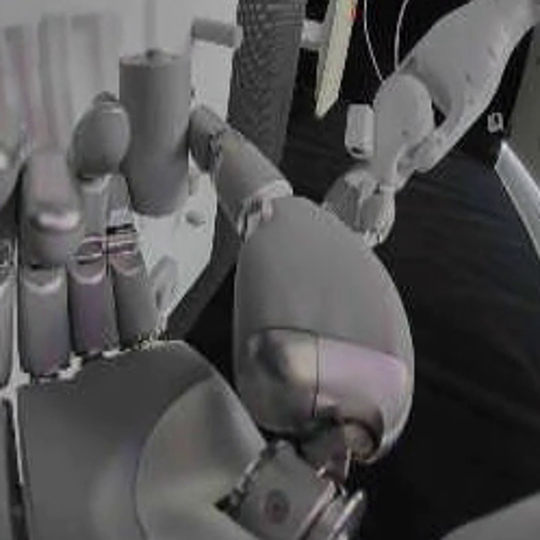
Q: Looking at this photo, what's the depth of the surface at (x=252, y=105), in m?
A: About 0.426 meters from the camera.
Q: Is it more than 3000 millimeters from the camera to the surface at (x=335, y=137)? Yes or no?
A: No.
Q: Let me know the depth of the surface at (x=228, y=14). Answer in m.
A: Looks like 0.253 meters.
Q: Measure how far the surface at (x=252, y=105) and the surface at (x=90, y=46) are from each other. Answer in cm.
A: Looks like 33.4 centimeters.
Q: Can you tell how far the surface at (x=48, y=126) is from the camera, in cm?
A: It's 11.5 centimeters away.
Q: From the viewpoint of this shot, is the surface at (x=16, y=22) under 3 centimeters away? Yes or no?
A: No.
